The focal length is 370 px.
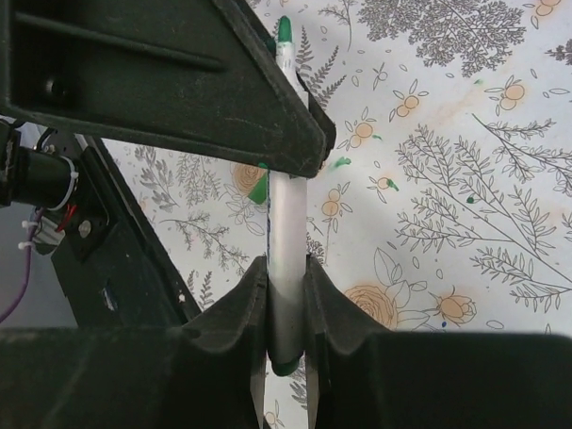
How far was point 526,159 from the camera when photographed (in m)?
0.21

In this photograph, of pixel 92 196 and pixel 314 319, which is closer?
pixel 314 319

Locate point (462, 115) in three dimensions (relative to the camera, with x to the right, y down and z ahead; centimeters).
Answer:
(11.1, -6.2, 23.1)

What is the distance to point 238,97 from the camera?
0.321 feet

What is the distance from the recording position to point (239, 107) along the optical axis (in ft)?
0.32

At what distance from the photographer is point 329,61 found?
29.1cm

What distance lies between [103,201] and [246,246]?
0.21 meters

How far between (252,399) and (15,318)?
529 millimetres

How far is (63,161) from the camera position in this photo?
42.8 centimetres

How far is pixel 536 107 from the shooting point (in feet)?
0.69

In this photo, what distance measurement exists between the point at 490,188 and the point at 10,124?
1.417ft

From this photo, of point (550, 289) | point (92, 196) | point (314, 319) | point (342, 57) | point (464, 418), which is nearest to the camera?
point (464, 418)

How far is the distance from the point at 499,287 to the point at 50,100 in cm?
22.2

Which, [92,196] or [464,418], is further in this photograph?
[92,196]

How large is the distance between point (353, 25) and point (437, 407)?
1.002 ft

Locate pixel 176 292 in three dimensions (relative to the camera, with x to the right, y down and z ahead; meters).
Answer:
(-0.099, 0.071, 0.335)

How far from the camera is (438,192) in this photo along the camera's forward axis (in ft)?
0.76

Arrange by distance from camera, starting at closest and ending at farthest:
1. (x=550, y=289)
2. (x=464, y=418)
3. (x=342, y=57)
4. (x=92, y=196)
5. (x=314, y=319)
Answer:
(x=464, y=418) < (x=314, y=319) < (x=550, y=289) < (x=342, y=57) < (x=92, y=196)

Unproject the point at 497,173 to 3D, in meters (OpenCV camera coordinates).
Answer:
(0.124, -0.024, 0.215)

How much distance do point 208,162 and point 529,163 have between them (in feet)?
0.81

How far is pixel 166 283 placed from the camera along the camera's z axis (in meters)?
0.34

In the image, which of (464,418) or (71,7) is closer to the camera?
(464,418)

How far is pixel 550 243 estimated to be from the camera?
0.640 feet
